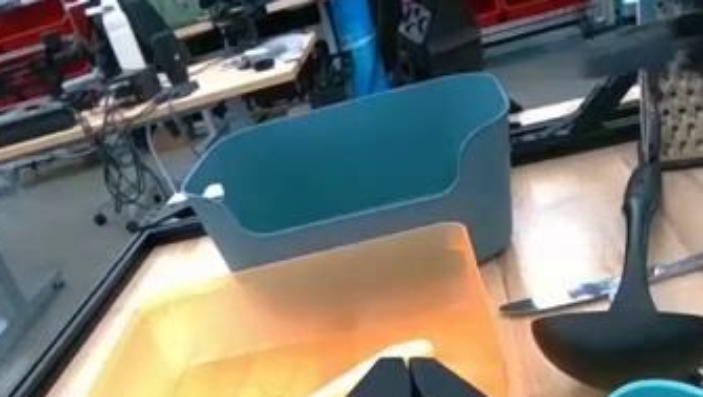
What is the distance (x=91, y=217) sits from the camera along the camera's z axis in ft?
13.728

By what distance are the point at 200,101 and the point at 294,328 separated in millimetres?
1854

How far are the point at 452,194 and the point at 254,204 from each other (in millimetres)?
237

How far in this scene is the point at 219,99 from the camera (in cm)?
227.2

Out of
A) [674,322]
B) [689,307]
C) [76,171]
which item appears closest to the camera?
[674,322]

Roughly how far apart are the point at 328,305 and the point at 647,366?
0.805 ft

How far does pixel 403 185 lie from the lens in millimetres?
698

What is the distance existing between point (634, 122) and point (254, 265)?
0.440 m

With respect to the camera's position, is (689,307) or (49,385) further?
(49,385)

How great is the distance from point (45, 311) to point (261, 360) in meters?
2.982

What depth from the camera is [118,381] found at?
17.92 inches

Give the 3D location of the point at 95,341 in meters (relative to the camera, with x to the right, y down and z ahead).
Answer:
(-0.244, 0.136, 0.633)

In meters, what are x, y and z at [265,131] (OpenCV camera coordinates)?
(-0.087, -0.065, 0.692)

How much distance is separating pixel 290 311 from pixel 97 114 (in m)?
2.085

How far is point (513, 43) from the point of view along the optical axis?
4.529 m

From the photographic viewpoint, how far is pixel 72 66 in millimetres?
3235

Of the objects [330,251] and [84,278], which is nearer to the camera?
[330,251]

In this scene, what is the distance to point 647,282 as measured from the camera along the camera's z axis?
47.3 centimetres

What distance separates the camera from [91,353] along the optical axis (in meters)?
0.612

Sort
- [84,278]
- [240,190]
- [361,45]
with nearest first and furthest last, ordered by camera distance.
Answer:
[240,190], [84,278], [361,45]

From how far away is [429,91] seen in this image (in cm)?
67.1

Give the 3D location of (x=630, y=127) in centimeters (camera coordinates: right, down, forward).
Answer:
(29.6, -7.4, 73.4)
